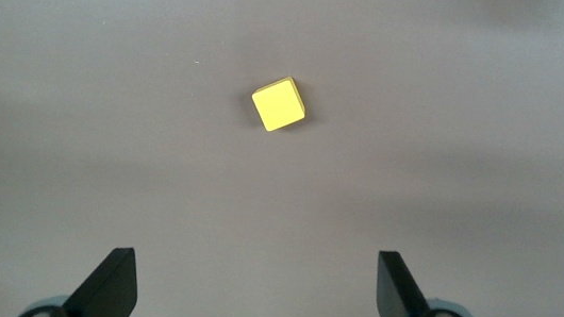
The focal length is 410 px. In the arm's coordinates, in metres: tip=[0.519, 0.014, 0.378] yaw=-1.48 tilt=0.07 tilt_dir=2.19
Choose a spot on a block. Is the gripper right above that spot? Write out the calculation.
Block: at (280, 104)
Spot straight below the gripper: (293, 118)
Error right in the image: about -0.014 m
Error up in the image: about 0.017 m
Image right, in the arm's axes = (cos(yaw), sin(yaw)) = (cos(-1.48), sin(-1.48)) = (0.091, -0.996)
Image up, in the arm's axes = (-sin(yaw), cos(yaw)) = (0.996, 0.091)
Move = error right * image right + error up * image up = -0.014 * (0.091, -0.996) + 0.017 * (0.996, 0.091) = (0.016, 0.015) m
Target = tip + move = (0.519, 0.014) + (0.016, 0.015) = (0.535, 0.029) m
Distance to move = sqrt(0.016^2 + 0.015^2) = 0.022 m
Lined up (within 0.02 m)? 0.022 >= 0.02, so no
